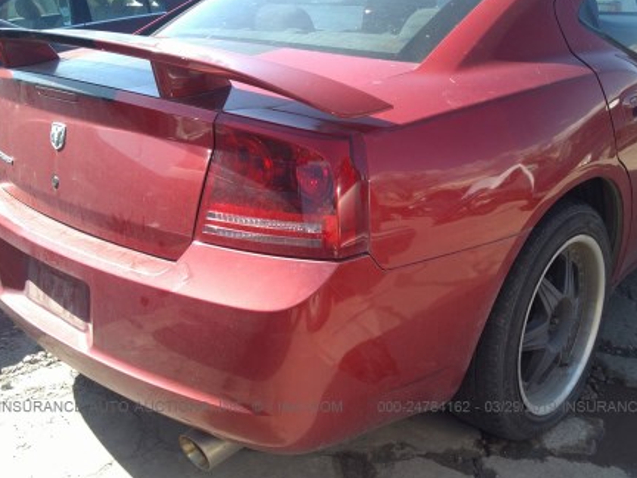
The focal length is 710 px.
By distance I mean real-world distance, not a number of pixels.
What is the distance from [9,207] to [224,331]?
3.17ft

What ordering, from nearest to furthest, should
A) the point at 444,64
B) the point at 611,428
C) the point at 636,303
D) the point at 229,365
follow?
the point at 229,365 < the point at 444,64 < the point at 611,428 < the point at 636,303

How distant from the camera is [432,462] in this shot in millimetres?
2209

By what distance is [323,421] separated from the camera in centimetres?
165

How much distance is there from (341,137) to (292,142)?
105 mm

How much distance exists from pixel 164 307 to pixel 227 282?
0.18 metres

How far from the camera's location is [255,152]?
1.57 metres

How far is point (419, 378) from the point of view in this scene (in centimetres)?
182

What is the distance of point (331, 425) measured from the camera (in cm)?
168

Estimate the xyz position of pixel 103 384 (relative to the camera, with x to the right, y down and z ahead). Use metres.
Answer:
(-0.57, 0.39, 1.94)

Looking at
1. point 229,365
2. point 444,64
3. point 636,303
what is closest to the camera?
point 229,365

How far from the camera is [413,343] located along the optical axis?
1.74m

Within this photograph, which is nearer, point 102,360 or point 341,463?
point 102,360

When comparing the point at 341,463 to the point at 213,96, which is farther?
the point at 341,463

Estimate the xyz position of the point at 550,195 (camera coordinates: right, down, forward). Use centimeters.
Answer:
(65, -12, 196)

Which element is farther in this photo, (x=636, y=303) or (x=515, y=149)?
(x=636, y=303)

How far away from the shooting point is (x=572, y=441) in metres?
2.30

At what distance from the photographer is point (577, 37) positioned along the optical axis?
87.6 inches

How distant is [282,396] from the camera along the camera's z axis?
5.18 ft

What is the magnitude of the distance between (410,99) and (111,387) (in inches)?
42.1

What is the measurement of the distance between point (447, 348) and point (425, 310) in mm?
183

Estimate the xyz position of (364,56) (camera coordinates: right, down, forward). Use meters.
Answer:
(0.14, -0.53, 2.06)

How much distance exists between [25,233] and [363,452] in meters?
1.20
